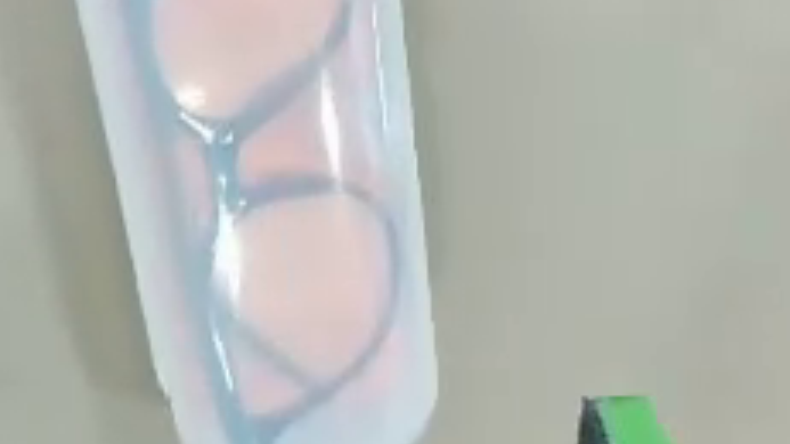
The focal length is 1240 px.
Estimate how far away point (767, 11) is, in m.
0.286
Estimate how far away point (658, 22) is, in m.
0.281
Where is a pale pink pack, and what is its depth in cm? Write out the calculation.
Position in the image: (241, 114)
Opposite edges: (107, 137), (410, 106)
Size in pixels = √((410 − 107)² + (137 − 106)²) = 305 px
Physical size ≈ 6.8 cm
Depth = focal length × physical size / size in pixels = 1240 × 6.8 / 305 = 27.6 cm
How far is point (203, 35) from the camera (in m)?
0.259
